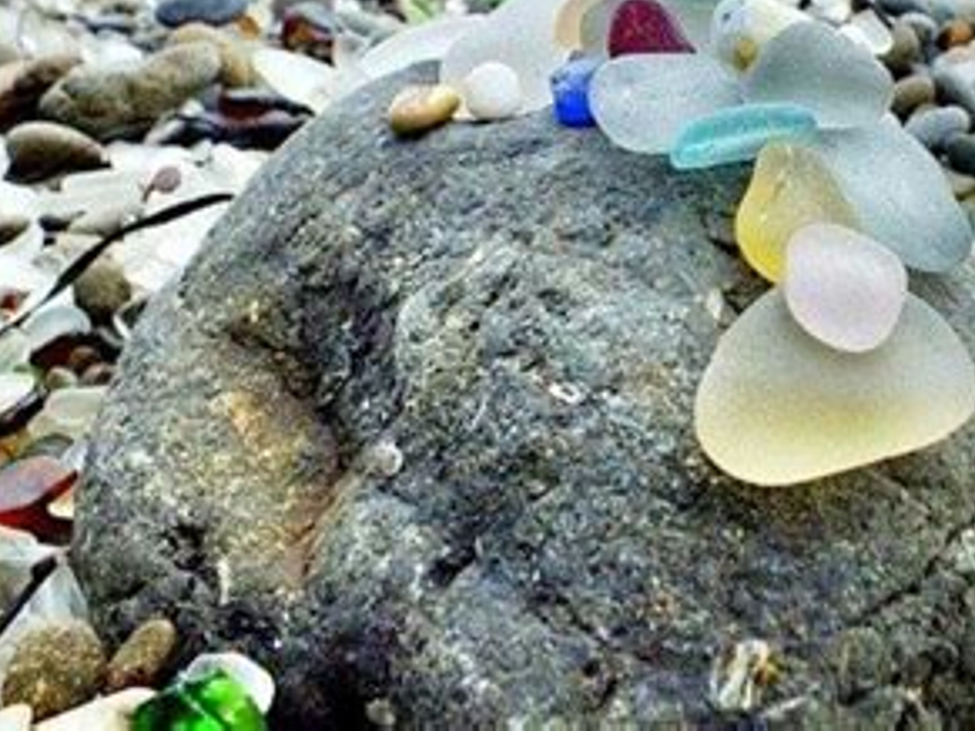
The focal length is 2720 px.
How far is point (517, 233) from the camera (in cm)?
40.3
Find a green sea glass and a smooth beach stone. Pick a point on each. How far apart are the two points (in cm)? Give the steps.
Green sea glass: at (819, 75), depth ≈ 40.6 cm
Smooth beach stone: at (829, 397), depth ≈ 37.6 cm
Offset across the image ≈ 4.5 cm
Depth offset = 40.6 - 37.6 = 3.0 cm
Distance = √(offset across the image² + depth offset²) = √(4.5² + 3.0²) = 5.4 cm
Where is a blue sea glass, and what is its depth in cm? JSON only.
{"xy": [738, 135], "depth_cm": 39.7}
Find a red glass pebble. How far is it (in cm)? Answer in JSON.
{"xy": [25, 497], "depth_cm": 46.3}
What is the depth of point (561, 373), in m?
0.384
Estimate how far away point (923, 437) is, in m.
0.377
